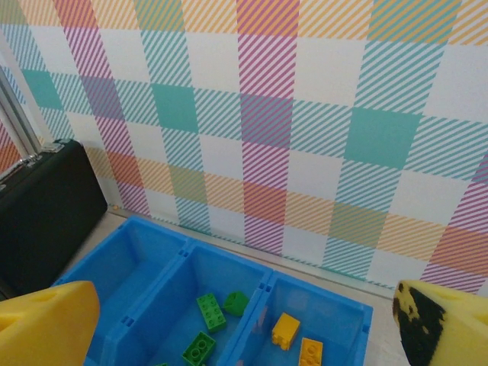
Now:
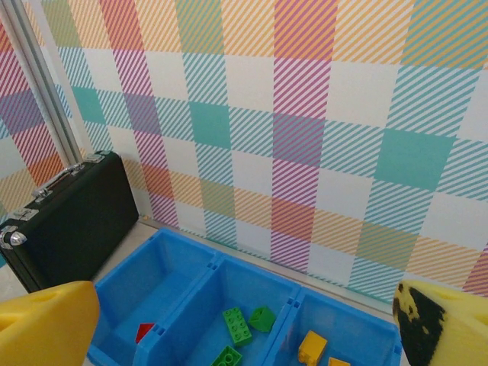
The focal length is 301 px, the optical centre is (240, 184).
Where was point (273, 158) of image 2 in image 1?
[242, 141]
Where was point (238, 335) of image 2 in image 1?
[212, 321]
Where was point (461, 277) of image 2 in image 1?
[428, 251]
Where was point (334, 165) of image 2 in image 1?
[304, 146]
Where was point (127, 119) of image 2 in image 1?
[87, 104]
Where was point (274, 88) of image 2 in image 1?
[240, 68]
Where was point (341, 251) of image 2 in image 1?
[314, 232]
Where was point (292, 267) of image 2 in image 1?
[267, 250]
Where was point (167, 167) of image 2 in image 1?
[133, 154]
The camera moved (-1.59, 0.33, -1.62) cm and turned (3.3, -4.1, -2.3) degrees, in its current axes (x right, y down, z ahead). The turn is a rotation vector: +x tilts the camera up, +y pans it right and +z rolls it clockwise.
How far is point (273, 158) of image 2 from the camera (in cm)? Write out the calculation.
Match in image 1: (242, 141)
Lens distortion: small
Corrected for the turn = (242, 141) rotated by (-3.3, 4.1, 2.3) degrees = (265, 159)
Shift in x = 265 - 273 = -8 px, too small to triangulate
Estimated depth ≈ 55.2 cm
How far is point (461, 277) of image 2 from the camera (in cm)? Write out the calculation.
Match in image 1: (428, 251)
Lens distortion: small
Corrected for the turn = (428, 251) rotated by (-3.3, 4.1, 2.3) degrees = (459, 282)
Shift in y = 282 - 277 = 5 px, too small to triangulate
Estimated depth ≈ 49.4 cm
